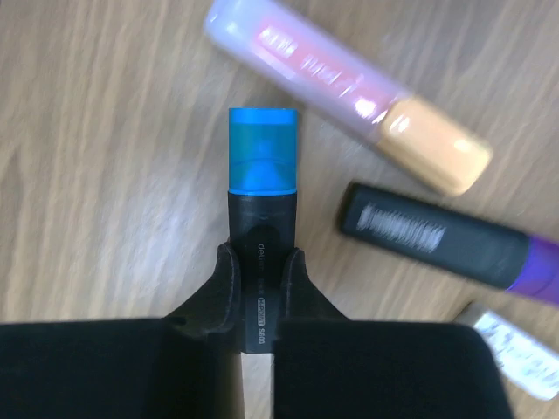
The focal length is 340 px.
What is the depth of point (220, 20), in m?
0.118
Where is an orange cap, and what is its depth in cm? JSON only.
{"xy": [436, 146], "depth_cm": 12.2}
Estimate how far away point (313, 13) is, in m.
0.129
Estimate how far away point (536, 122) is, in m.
0.136
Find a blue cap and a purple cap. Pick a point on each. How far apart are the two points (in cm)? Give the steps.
Blue cap: pixel (263, 175), depth ≈ 12.4 cm
Purple cap: pixel (536, 269), depth ≈ 13.4 cm
Difference in the image plane ≈ 11.3 cm
Depth difference = 13.4 - 12.4 = 1.0 cm
Distance = √(difference in the image plane² + depth difference²) = √(11.3² + 1.0²) = 11.3 cm
